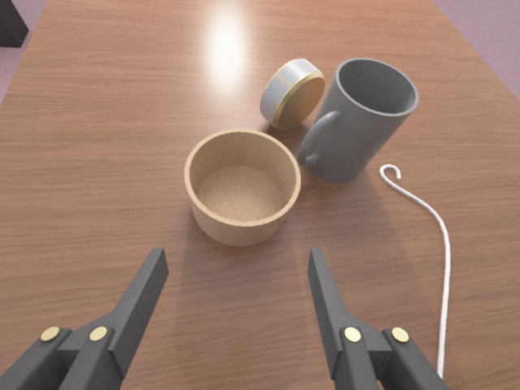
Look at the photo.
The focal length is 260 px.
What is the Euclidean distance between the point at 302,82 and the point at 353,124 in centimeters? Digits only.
8.3
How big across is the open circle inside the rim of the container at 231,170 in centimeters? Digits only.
10.1
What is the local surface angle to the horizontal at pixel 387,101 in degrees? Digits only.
90
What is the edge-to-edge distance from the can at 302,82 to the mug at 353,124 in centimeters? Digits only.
2.4
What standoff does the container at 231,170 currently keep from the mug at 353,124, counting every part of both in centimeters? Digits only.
1.0
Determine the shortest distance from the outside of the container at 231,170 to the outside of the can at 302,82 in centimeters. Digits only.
4.6
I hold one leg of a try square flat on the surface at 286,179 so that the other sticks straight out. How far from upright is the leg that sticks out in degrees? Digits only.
88
